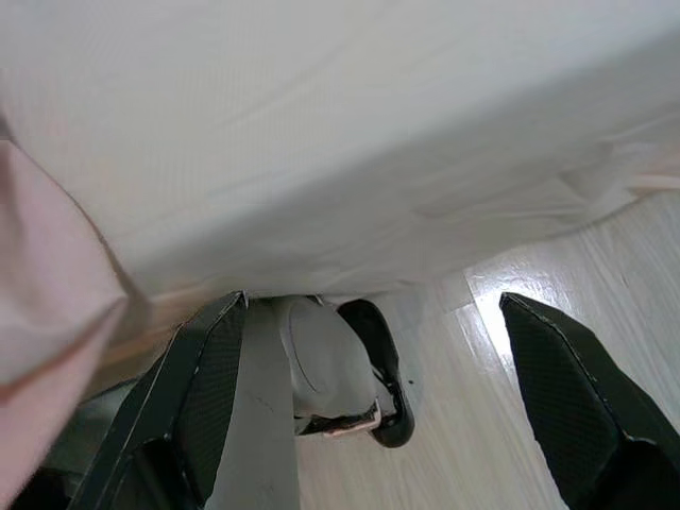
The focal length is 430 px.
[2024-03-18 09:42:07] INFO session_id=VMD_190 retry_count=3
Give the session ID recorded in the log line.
VMD_190
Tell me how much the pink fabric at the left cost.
The photo can't show what the pink fabric cost.
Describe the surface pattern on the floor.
The floor has a pale, streaky wood-grain pattern.
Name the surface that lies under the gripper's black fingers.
The light floor
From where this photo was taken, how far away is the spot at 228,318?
10 cm
